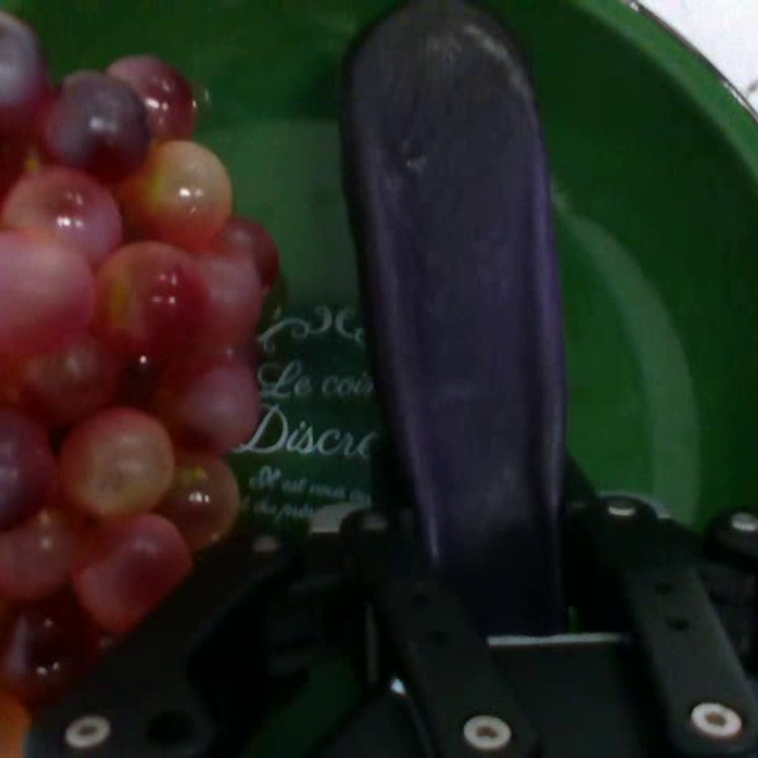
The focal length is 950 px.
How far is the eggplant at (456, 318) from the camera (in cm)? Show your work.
Actual size ≈ 3.4 cm
Edges: (367, 327), (559, 309)
Size in the image = √((559 - 367)² + (327 - 309)²) = 193 px
Distance from the camera = focal length · actual size / size in the image = 950 · 3.4 / 193 = 16.7 cm
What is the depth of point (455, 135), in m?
0.171
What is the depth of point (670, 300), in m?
0.203
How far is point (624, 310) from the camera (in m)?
0.206
